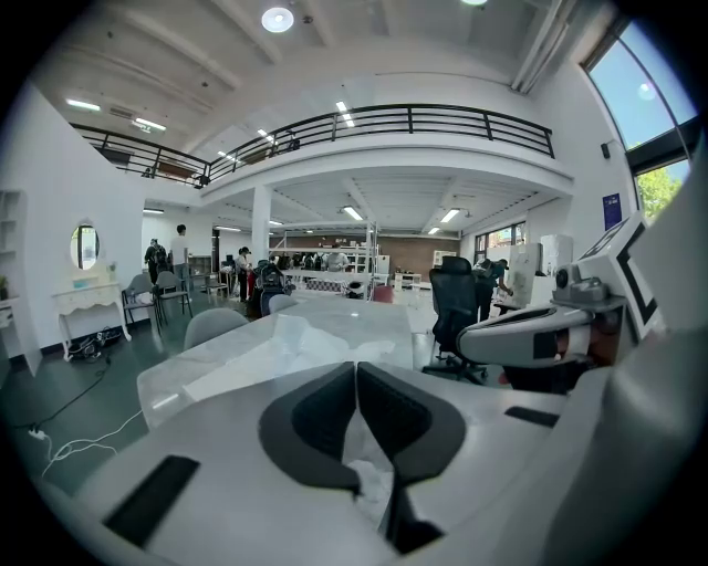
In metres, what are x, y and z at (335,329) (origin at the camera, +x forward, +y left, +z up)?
(0.704, 0.080, -0.202)

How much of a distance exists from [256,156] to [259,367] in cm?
462.0

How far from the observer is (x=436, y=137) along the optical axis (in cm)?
175.2

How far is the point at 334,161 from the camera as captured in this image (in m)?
2.277

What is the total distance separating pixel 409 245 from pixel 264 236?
4.096 metres

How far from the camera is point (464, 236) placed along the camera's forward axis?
456.3 cm

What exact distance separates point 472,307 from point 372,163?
230.2cm

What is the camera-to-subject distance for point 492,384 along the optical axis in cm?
115.6

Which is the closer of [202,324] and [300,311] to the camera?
[202,324]

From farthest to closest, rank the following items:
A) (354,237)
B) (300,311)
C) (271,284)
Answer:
(354,237) → (271,284) → (300,311)

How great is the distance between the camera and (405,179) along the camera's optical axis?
2.949 m

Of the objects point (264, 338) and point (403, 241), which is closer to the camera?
point (264, 338)

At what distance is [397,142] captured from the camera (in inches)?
74.86

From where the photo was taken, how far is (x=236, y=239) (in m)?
4.482

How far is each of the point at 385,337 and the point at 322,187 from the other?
12.753ft

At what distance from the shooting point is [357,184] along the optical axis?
3263 mm

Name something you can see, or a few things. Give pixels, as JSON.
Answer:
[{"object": "wrapper", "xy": [297, 344]}]

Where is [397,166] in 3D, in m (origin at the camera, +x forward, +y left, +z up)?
(2.072, -0.622, 1.681)
